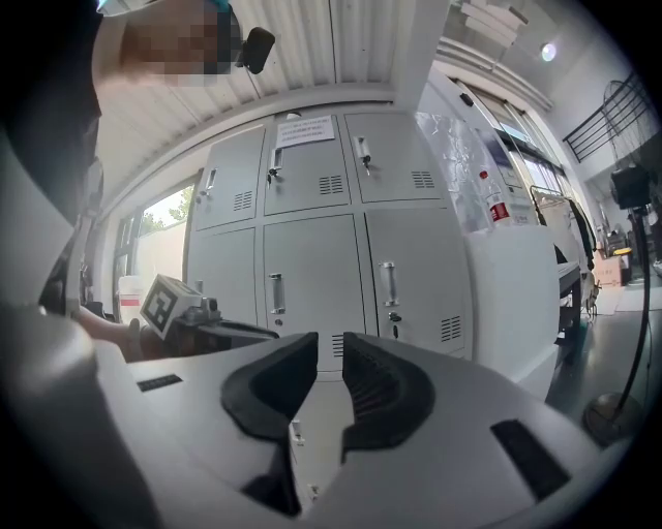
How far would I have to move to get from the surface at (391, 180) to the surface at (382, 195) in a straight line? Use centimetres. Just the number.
6.7
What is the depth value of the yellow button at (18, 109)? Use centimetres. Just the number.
Not in view
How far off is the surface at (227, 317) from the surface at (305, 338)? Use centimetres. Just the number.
44.9
